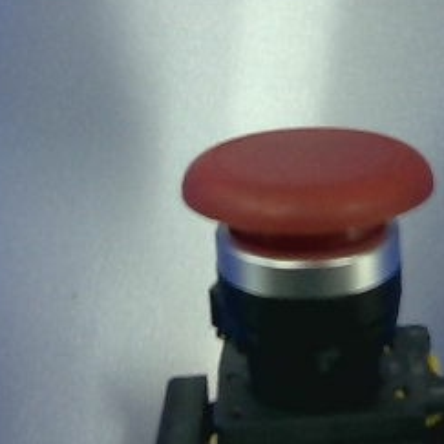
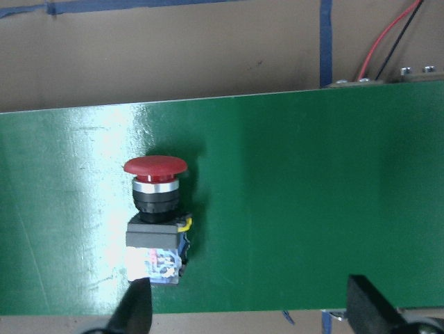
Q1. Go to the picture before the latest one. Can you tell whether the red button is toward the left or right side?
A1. right

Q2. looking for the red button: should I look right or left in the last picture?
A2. left

